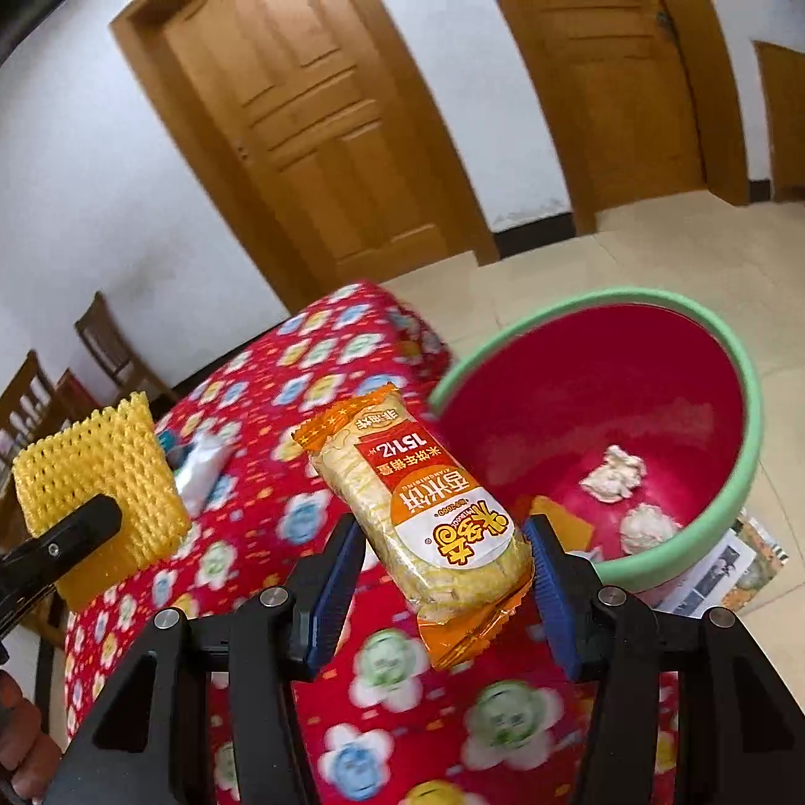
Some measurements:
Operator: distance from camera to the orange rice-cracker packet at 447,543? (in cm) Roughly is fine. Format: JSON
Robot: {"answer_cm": 10}
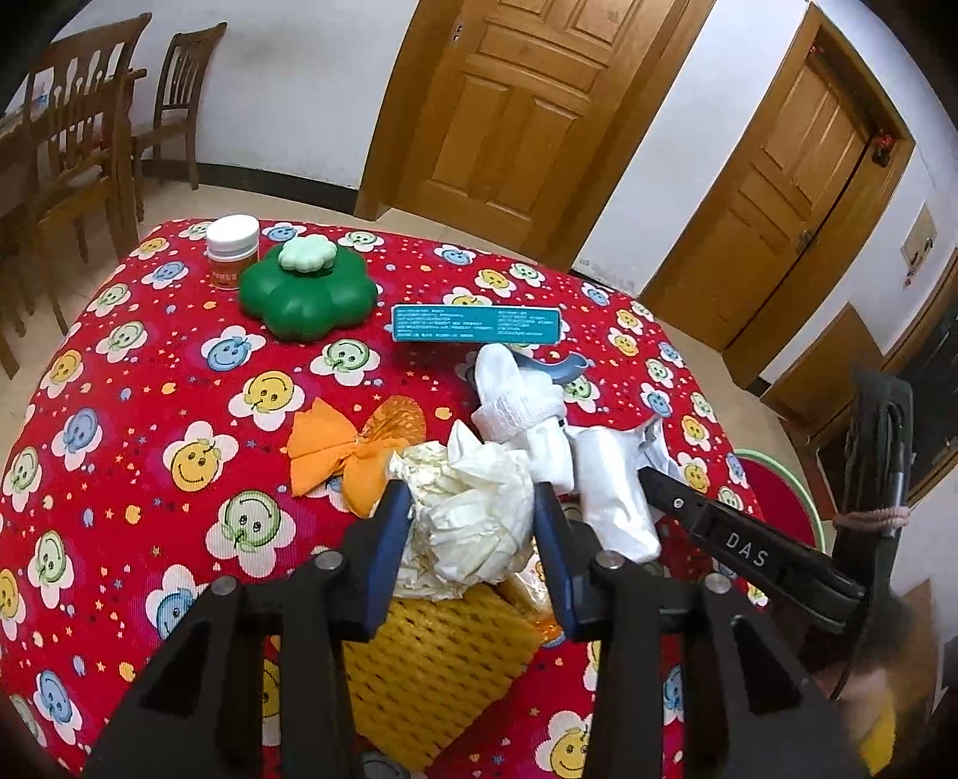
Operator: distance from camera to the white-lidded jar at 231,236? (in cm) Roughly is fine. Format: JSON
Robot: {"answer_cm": 19}
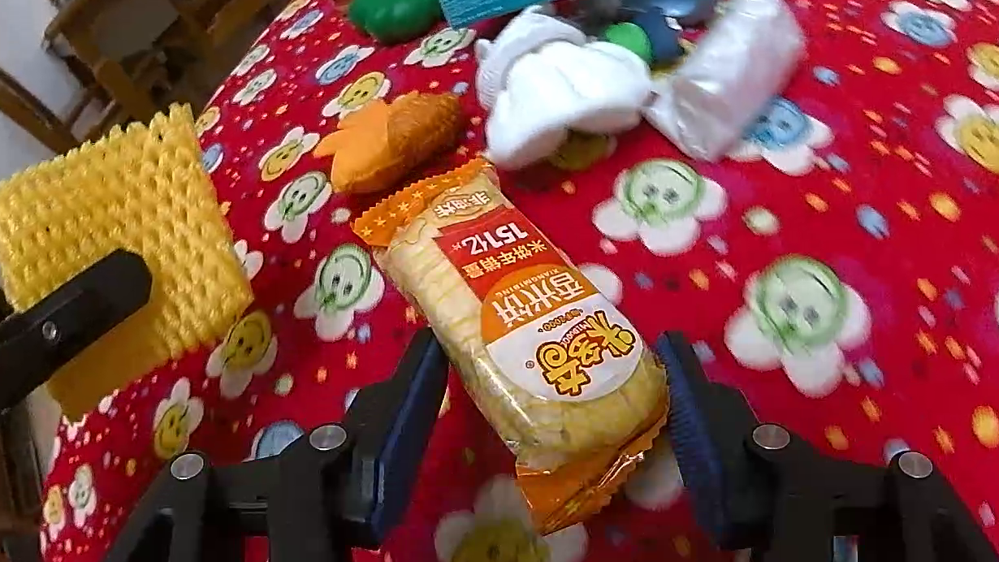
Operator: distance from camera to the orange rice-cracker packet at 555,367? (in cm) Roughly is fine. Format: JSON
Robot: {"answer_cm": 10}
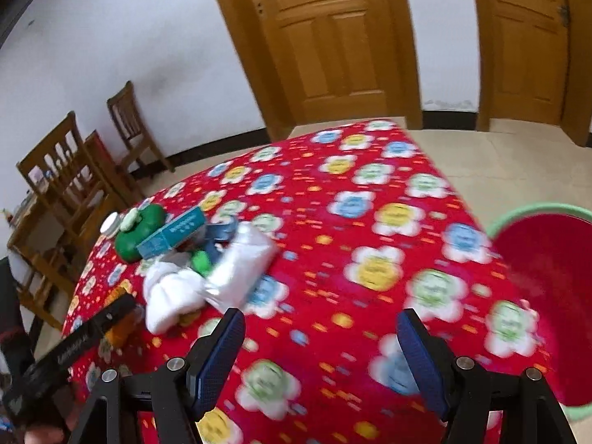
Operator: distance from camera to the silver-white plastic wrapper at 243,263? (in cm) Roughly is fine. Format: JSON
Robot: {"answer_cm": 18}
